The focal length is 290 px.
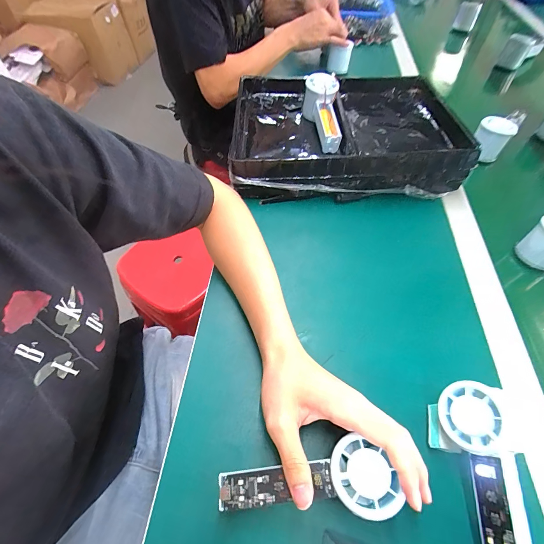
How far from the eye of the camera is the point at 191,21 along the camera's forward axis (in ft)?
2.08

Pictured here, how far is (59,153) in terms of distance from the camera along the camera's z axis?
0.715 feet

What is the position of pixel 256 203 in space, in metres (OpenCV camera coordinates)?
(-0.025, -0.110, 0.474)

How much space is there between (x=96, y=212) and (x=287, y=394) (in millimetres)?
233

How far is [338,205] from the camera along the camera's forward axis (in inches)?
18.83

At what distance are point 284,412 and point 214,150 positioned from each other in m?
0.91

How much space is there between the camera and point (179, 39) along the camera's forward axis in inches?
26.45

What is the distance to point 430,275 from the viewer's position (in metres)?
0.41

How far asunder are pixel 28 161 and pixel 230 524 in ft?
1.09

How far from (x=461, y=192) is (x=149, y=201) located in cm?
47.9

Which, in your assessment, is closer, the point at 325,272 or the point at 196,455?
the point at 196,455

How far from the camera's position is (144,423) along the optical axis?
1.468ft

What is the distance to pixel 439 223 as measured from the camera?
46.3 centimetres

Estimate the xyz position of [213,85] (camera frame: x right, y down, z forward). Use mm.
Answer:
(-133, -426, 674)

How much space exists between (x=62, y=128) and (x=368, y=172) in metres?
0.38

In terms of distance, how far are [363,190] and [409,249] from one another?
0.388 ft

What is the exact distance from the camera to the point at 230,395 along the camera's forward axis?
0.32m

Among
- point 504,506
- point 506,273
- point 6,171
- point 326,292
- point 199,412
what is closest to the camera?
point 6,171

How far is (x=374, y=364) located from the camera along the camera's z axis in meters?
0.35

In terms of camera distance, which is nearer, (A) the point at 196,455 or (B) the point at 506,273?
(A) the point at 196,455

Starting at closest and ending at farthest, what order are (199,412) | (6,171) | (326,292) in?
(6,171), (199,412), (326,292)

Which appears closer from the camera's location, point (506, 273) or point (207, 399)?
point (207, 399)

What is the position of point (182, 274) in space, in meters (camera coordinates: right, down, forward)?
(-0.241, 0.006, 0.792)
